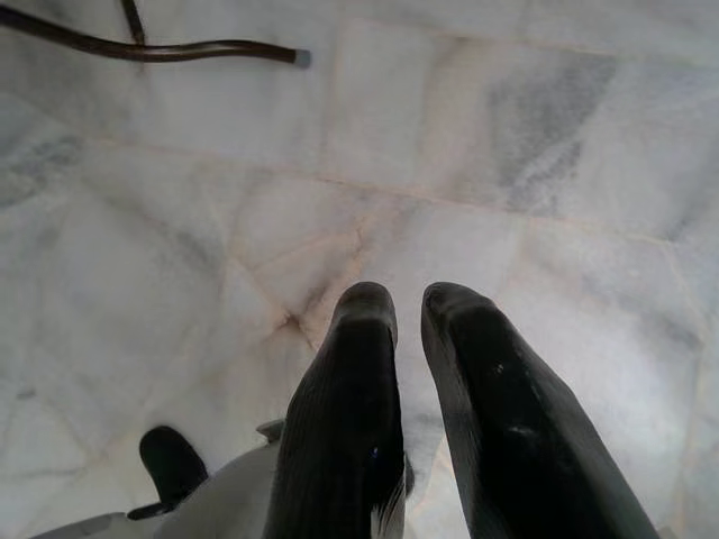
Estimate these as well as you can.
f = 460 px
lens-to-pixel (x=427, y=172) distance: 67.5 cm.
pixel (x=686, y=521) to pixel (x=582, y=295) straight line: 30.9 cm.
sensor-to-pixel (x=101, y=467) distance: 70.0 cm.
